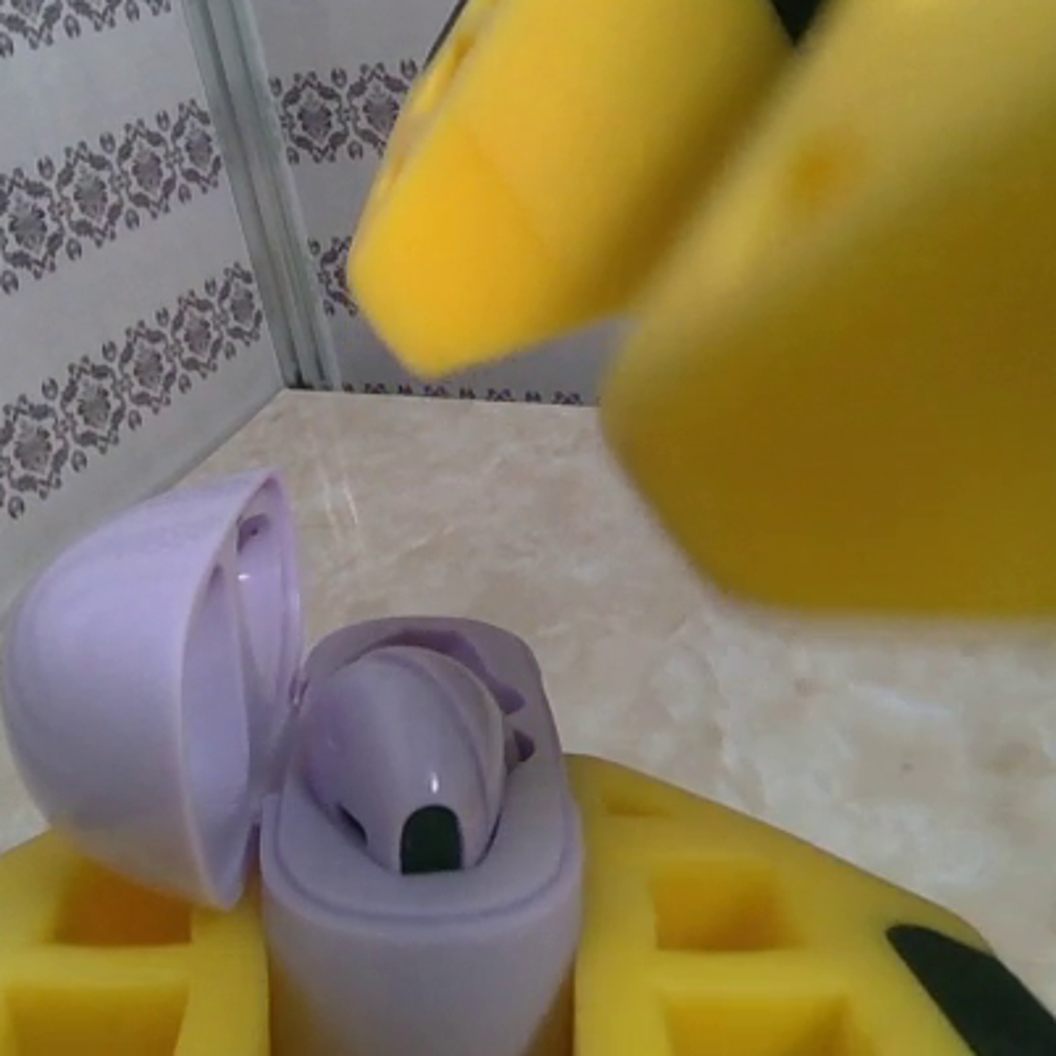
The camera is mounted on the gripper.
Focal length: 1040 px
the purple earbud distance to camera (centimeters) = 6
